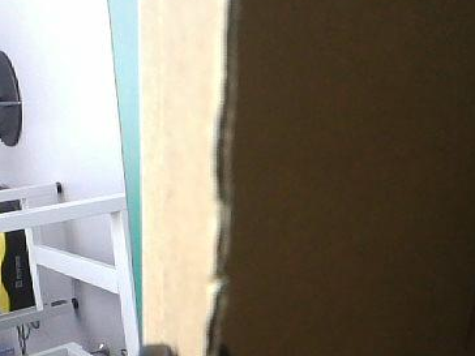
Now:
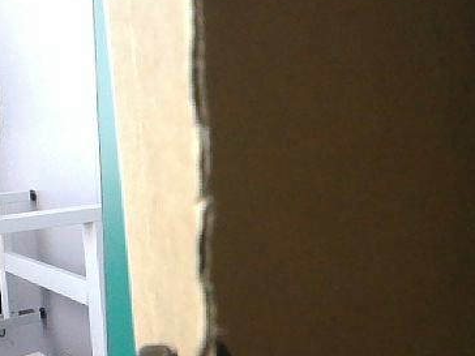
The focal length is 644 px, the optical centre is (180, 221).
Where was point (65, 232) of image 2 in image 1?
[93, 222]
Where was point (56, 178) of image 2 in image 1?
[81, 168]
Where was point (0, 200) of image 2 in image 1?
[27, 194]
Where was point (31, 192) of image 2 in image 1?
[58, 184]
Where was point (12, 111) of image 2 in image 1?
[35, 105]
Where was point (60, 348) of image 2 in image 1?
[94, 337]
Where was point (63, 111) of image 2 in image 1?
[84, 102]
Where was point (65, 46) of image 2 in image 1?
[84, 37]
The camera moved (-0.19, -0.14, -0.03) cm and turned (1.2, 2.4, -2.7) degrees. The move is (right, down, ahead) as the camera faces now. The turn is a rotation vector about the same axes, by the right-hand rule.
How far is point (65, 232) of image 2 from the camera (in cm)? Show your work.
Match in image 1: (93, 222)
Lens distortion: small
Without the rotation = (93, 222) rotated by (-1.2, -2.4, 2.7) degrees = (65, 231)
Parallax in y = 231 − 232 = -1 px, too small to triangulate
Depth by eye ≈ 266.2 cm
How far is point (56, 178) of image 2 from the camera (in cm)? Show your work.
Match in image 1: (81, 168)
Lens distortion: small
Without the rotation = (81, 168) rotated by (-1.2, -2.4, 2.7) degrees = (56, 176)
Parallax in y = 176 − 178 = -2 px, too small to triangulate
Depth by eye ≈ 284.1 cm
